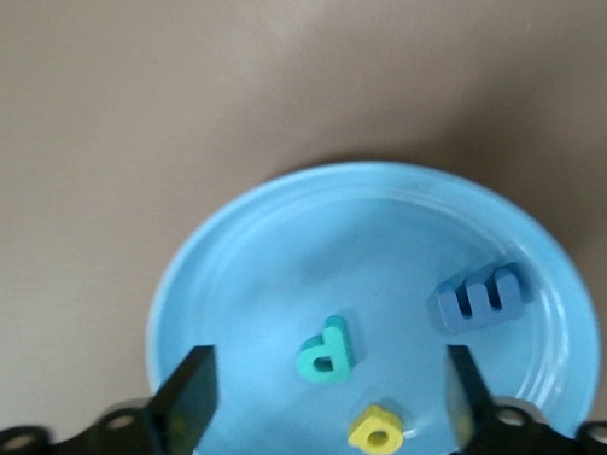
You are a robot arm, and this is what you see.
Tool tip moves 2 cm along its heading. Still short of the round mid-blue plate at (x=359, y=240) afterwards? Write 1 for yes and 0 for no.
1
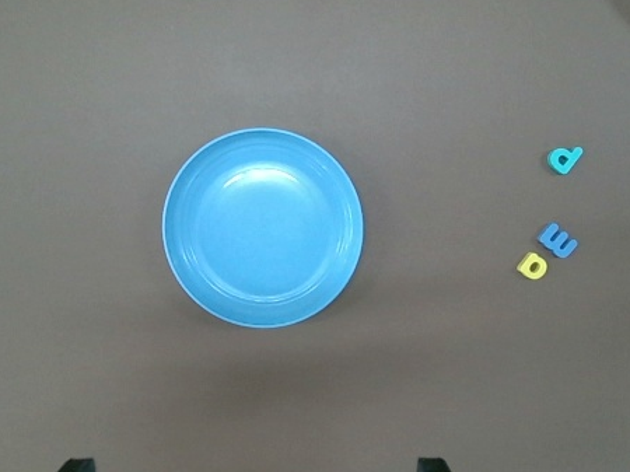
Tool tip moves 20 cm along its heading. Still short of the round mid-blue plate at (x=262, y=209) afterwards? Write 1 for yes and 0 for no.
1
